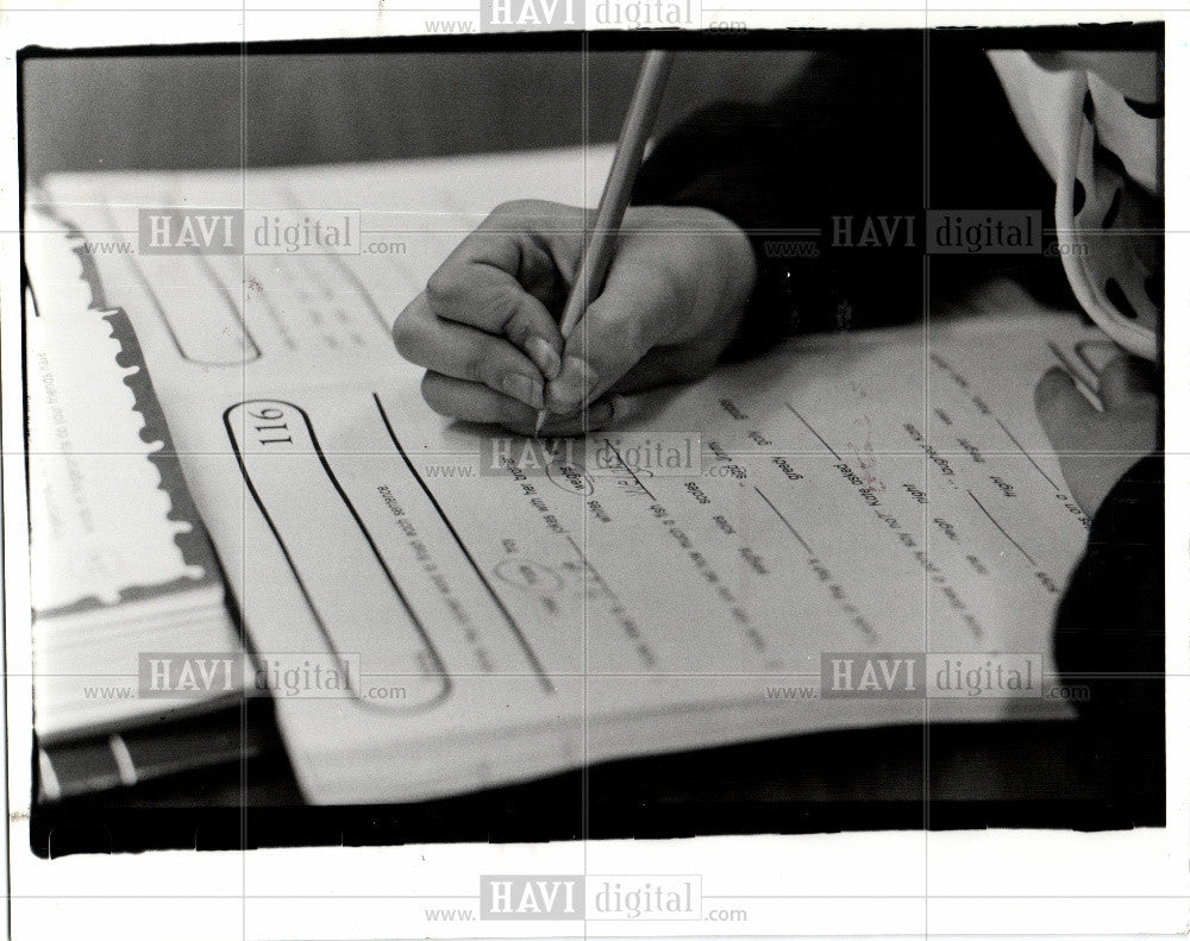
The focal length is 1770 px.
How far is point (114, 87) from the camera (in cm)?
42.1
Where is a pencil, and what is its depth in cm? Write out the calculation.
Pixel: (615, 192)
Endpoints: (537, 431), (662, 52)
Size in pixels = √((662 − 537)² + (431 − 52)²) = 399 px
True size ≈ 9.5 cm
Distance from the camera = focal length × true size ÷ size in pixels = 1770 × 9.5 ÷ 399 = 42.1 cm
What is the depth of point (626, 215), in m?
0.42
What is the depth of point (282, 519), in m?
0.42
